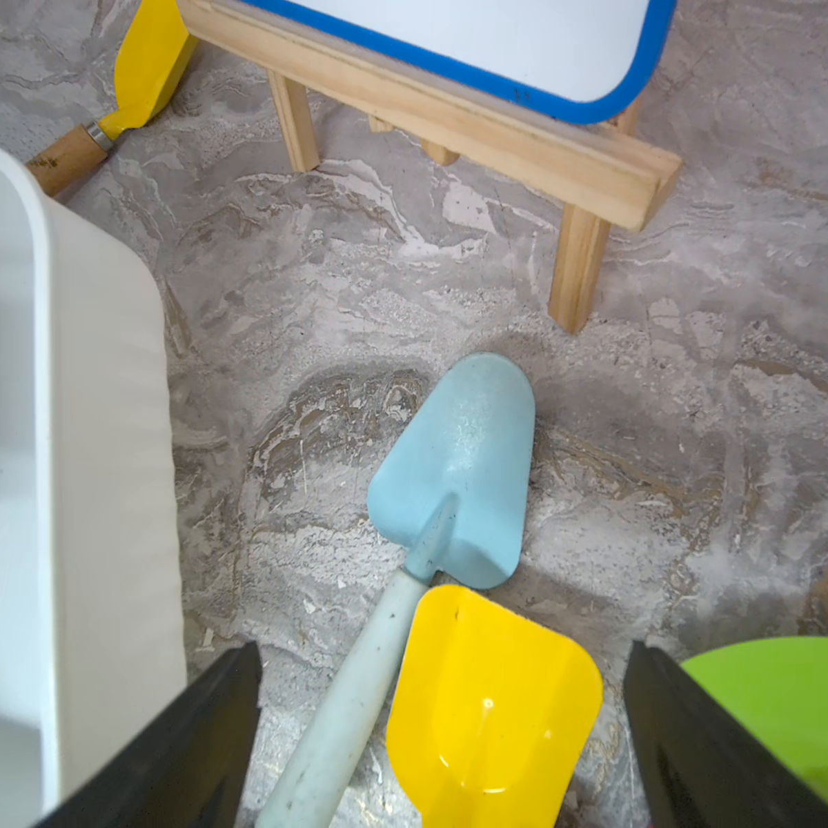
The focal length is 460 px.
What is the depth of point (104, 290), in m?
0.163
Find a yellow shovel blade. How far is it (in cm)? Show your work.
Position in the image: (498, 691)
Edges: (397, 688), (577, 760)
Span in pixels = sqrt((577 - 397)**2 + (760 - 688)**2) = 194 px
Real span ~ 7.1 cm
Distance = focal length * real span / span in pixels = 460 * 7.1 / 194 = 16.8 cm
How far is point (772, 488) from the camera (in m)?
0.179
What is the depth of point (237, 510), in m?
0.245
